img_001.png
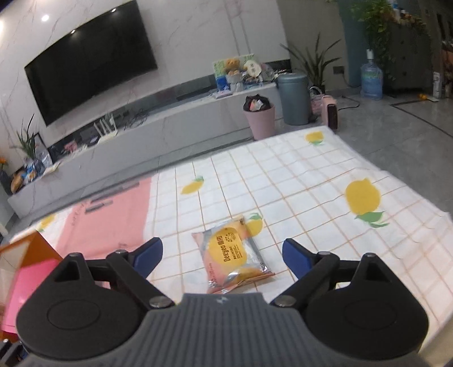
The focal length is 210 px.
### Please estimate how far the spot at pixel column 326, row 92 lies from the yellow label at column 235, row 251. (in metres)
2.34 m

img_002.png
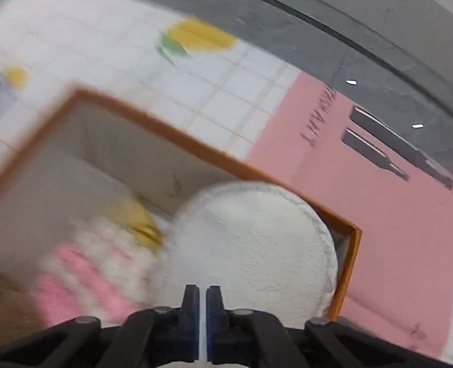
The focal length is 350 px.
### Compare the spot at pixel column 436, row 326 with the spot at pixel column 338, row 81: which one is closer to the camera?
the spot at pixel column 436, row 326

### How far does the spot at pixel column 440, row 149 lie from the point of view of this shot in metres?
1.10 m

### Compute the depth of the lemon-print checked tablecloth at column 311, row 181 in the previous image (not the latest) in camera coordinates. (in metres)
0.39 m

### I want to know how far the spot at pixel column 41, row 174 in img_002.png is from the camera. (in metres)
0.22 m

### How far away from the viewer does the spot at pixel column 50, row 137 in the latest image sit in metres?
0.21 m

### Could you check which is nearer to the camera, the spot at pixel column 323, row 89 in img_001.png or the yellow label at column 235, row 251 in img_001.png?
the yellow label at column 235, row 251 in img_001.png

